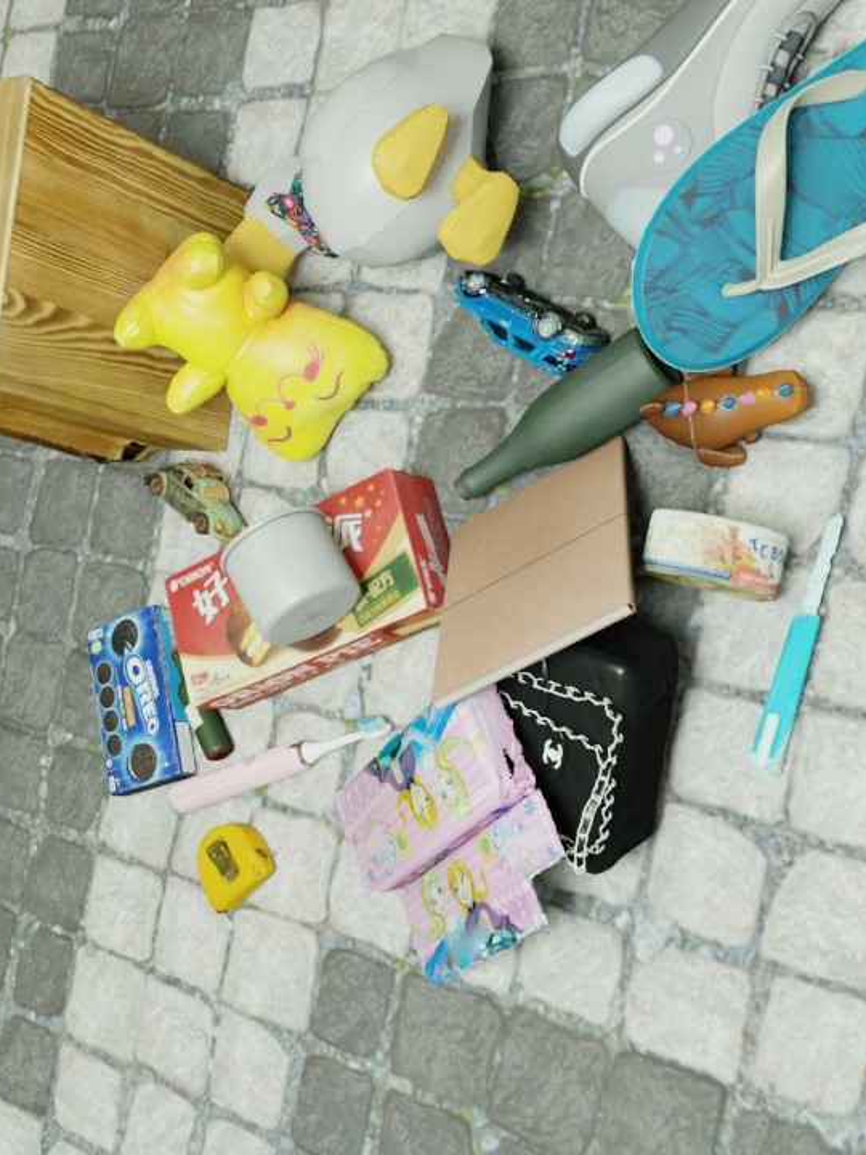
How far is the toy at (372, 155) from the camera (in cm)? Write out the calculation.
Edge pixels: (248, 198), (519, 198)
Physical span parallel to the image plane: about 20.3 cm
Span in pixels = 519 - 248 = 271 px
Focal length: about 1470 px
Depth = focal length * physical span / span in pixels = 1470 * 20.3 / 271 = 110.1 cm
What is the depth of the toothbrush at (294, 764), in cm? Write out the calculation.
Edge pixels: (171, 802), (392, 723)
Physical span parallel to the image plane: about 18.5 cm
Span in pixels = sqrt((392 - 171)^2 + (802 - 723)^2) = 235 px
Depth = focal length * physical span / span in pixels = 1470 * 18.5 / 235 = 115.7 cm
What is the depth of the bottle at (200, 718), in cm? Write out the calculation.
Edge pixels: (177, 650), (223, 760)
Physical span parallel to the image plane: about 9.9 cm
Span in pixels = sqrt((223 - 177)^2 + (760 - 650)^2) = 119 px
Depth = focal length * physical span / span in pixels = 1470 * 9.9 / 119 = 122.3 cm
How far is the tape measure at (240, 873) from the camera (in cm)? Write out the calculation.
Edge pixels: (230, 823), (230, 911)
Physical span parallel to the image plane: about 7.1 cm
Span in pixels = 911 - 823 = 88 px
Depth = focal length * physical span / span in pixels = 1470 * 7.1 / 88 = 118.6 cm
